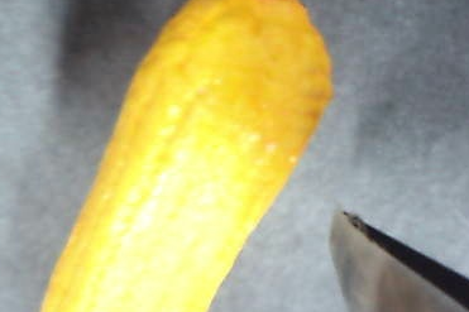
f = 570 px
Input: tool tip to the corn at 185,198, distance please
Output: around 0.013 metres
